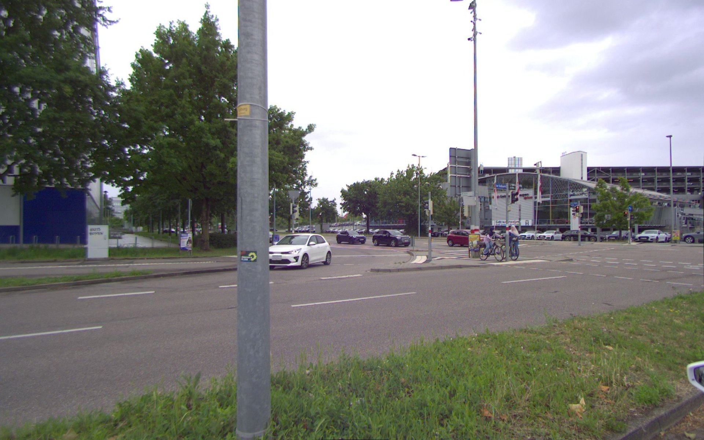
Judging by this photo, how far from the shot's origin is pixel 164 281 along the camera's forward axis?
10201mm

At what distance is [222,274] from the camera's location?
39.5 ft

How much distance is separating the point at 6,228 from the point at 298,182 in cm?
2422

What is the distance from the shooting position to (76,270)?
37.5ft

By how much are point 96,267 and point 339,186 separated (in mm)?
60920

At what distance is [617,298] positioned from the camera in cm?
741

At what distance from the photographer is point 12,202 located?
2411 centimetres

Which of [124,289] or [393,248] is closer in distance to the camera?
[124,289]

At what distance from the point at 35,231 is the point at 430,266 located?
33.7m

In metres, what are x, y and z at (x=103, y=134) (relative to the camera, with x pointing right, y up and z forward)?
(-13.87, 4.66, 19.91)

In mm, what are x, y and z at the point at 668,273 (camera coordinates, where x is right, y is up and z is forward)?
(10137, -1577, 11673)

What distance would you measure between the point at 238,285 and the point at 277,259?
17.4 feet

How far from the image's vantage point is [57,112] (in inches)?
677

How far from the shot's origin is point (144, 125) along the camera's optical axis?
20.5 metres

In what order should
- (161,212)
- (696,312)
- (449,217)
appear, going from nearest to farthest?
(696,312) < (449,217) < (161,212)

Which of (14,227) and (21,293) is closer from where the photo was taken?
(21,293)

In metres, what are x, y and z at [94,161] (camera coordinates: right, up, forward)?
(-15.50, 3.53, 21.53)

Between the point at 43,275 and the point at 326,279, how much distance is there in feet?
26.8

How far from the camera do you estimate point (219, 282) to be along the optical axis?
9.95 metres

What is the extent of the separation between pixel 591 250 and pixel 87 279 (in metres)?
25.2

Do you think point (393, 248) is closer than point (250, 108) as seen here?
No

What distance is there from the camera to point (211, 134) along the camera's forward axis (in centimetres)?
2175

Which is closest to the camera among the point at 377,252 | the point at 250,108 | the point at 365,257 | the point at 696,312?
the point at 250,108
